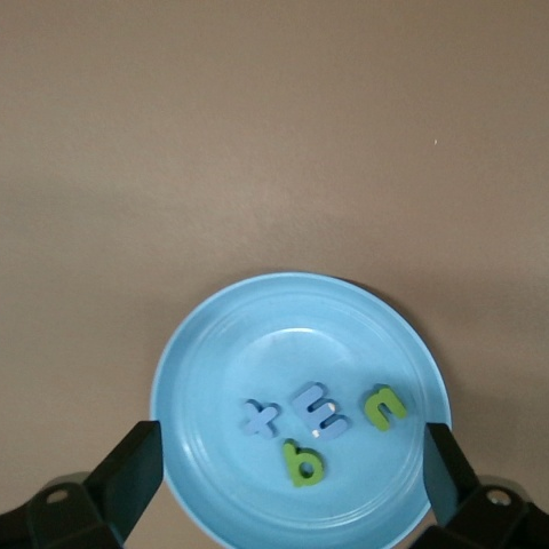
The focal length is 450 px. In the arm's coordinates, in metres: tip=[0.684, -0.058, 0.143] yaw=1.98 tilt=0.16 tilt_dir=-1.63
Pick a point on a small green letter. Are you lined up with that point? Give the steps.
Small green letter: at (305, 466)
Going straight down, the gripper lands at: (334, 366)
Offset right in the image: about -0.022 m
Offset up in the image: about -0.071 m
Image right, in the arm's axes = (cos(yaw), sin(yaw)) = (cos(1.98), sin(1.98)) = (-0.398, 0.917)
Image up, in the arm's axes = (-sin(yaw), cos(yaw)) = (-0.917, -0.398)
Move = offset right * image right + offset up * image up = -0.022 * (-0.398, 0.917) + (-0.071) * (-0.917, -0.398) = (0.074, 0.008) m
New position = tip + move = (0.684, -0.058) + (0.074, 0.008) = (0.758, -0.050) m
Distance to move = sqrt(0.074^2 + 0.008^2) = 0.074 m
Lined up (within 0.02 m)? 0.074 >= 0.02, so no
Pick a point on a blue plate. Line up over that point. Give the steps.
Blue plate: at (272, 468)
Going straight down, the gripper lands at: (334, 366)
Offset right in the image: about -0.047 m
Offset up in the image: about -0.075 m
Image right, in the arm's axes = (cos(yaw), sin(yaw)) = (cos(1.98), sin(1.98)) = (-0.398, 0.917)
Image up, in the arm's axes = (-sin(yaw), cos(yaw)) = (-0.917, -0.398)
Move = offset right * image right + offset up * image up = -0.047 * (-0.398, 0.917) + (-0.075) * (-0.917, -0.398) = (0.087, -0.013) m
New position = tip + move = (0.684, -0.058) + (0.087, -0.013) = (0.771, -0.071) m
Distance to move = sqrt(0.087^2 + (-0.013)^2) = 0.088 m
Already lined up (within 0.02 m)? 0.088 >= 0.02, so no
